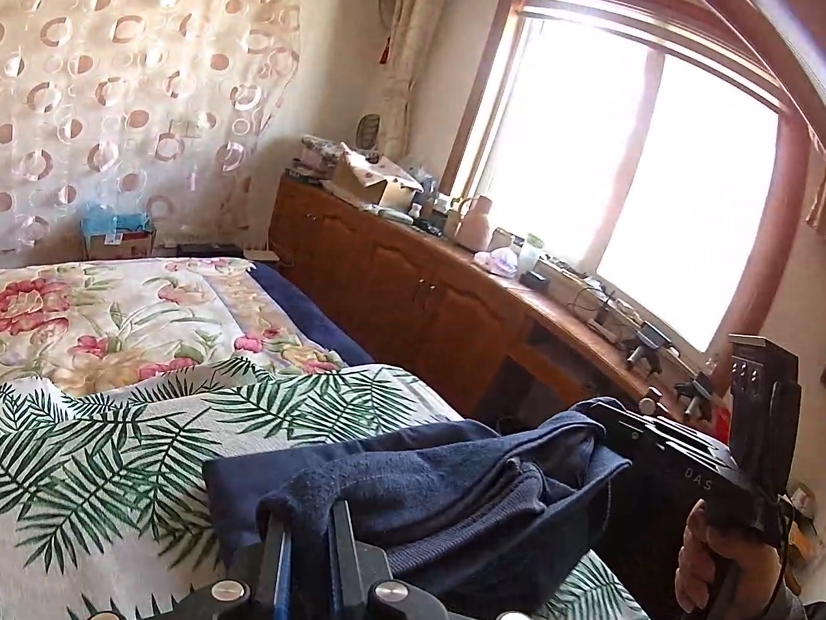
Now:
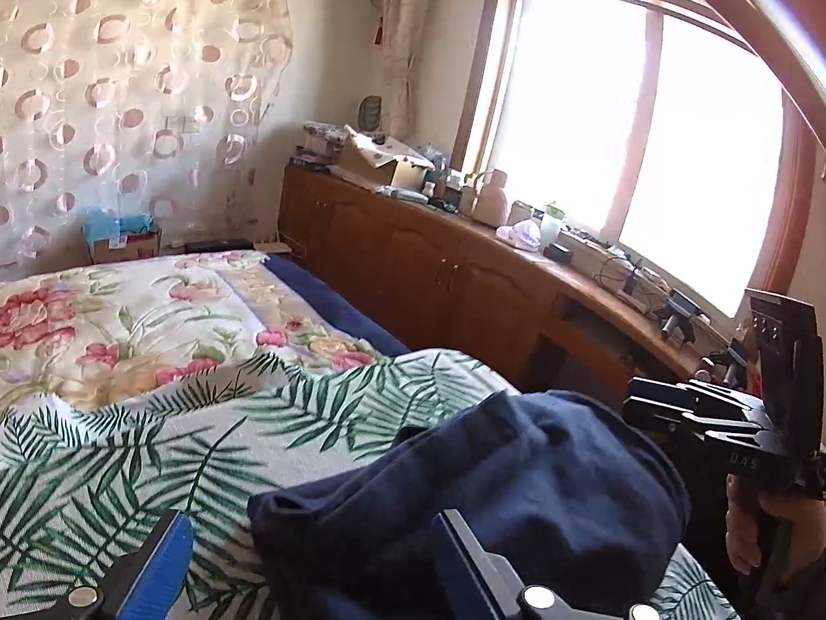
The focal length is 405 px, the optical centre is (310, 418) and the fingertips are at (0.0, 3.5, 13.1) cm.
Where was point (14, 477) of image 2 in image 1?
[27, 437]
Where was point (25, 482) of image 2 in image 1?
[36, 442]
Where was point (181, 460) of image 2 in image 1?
[157, 435]
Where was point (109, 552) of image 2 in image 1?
[97, 496]
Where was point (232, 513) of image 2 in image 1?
[191, 476]
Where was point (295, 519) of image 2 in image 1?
[232, 476]
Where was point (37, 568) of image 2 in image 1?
[42, 505]
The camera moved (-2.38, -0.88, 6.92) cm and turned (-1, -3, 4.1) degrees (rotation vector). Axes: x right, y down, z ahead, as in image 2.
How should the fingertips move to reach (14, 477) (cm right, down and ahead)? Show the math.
In image 1: (27, 437)
Lens distortion: significant, but it mostly cancels in the depth
Without the rotation = (27, 437) rotated by (1, 3, -4.1) degrees = (59, 448)
Disparity in x = 59 - 14 = 45 px
Pixels from centre = 59 - 310 = -251 px
Depth = (focal length * move right - pixels from centre * move ahead) / disparity = (405 * (-2.38) - (-251) * 6.92) / 45 = (-963.9 - (-1736.92)) / 45 = 773.02 / 45 = 17.2 cm
Right of the camera ≈ -15.8 cm
Down from the camera ≈ 3.1 cm
Offset = (right, down, depth) - fingertips = (-15.8, 3.1, 17.2) - (0.0, 3.5, 13.1) = (-15.8, -0.4, 4.1) cm
Would closing now pinch that exact spot? no
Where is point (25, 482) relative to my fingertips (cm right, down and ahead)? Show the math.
In image 1: (36, 442)
Lens distortion: too large to triangulate
Depth ≈ 18.1 cm
Right of the camera ≈ -15.7 cm
Down from the camera ≈ 3.5 cm
Offset = (right, down, depth) - fingertips = (-15.7, 3.5, 18.1) - (0.0, 3.5, 13.1) = (-15.7, 0.0, 5.0) cm
Would closing now pinch that exact spot? no
